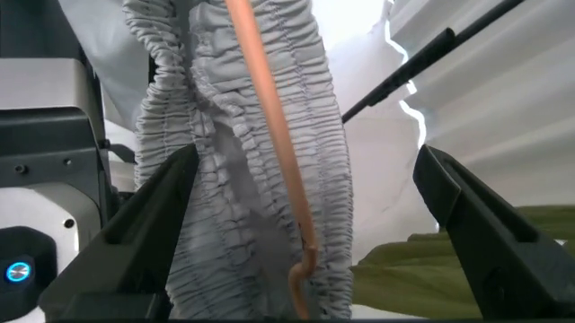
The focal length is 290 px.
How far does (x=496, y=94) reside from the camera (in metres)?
1.125

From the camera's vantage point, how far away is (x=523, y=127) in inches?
40.82

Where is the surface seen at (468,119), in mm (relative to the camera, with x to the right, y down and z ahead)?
(784, -176, 1238)

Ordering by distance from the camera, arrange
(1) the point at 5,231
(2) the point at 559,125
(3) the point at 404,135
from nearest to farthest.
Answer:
(1) the point at 5,231, (2) the point at 559,125, (3) the point at 404,135

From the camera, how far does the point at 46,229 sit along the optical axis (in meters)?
0.238

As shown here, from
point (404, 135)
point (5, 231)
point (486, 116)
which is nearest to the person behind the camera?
point (5, 231)

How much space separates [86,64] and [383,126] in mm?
1329

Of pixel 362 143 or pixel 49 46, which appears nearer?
pixel 49 46

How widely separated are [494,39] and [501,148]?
0.420 metres

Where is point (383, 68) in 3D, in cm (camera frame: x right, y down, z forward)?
(50.9, -48.5, 152.2)

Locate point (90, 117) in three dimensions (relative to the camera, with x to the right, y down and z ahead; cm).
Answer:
(-18.4, -4.0, 26.8)

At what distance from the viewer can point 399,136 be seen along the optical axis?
4.708 ft

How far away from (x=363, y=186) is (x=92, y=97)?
115.8 centimetres

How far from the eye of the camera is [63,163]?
0.266 metres

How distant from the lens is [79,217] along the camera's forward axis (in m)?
0.248

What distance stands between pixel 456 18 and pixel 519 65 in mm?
372

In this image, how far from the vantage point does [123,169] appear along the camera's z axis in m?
0.755

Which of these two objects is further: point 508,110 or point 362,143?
point 362,143

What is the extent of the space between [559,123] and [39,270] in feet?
4.334

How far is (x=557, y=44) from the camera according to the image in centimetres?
94.1

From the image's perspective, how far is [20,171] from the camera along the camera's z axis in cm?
25.3

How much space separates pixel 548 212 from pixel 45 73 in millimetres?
713

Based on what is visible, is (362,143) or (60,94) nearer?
(60,94)
